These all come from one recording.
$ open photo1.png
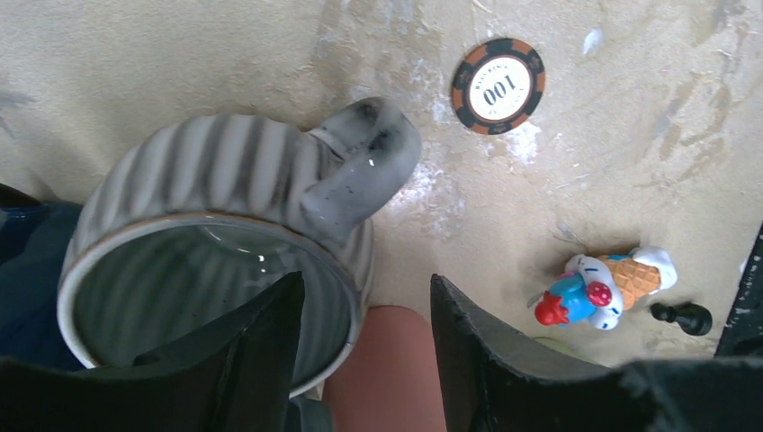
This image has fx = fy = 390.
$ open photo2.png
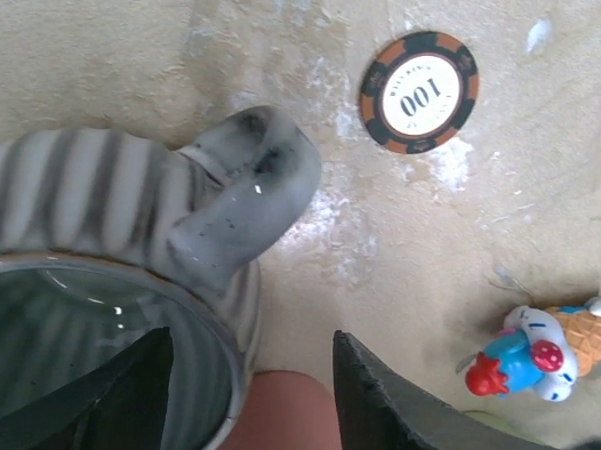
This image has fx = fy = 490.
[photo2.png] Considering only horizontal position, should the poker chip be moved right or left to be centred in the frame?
left

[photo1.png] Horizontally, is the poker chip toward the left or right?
right

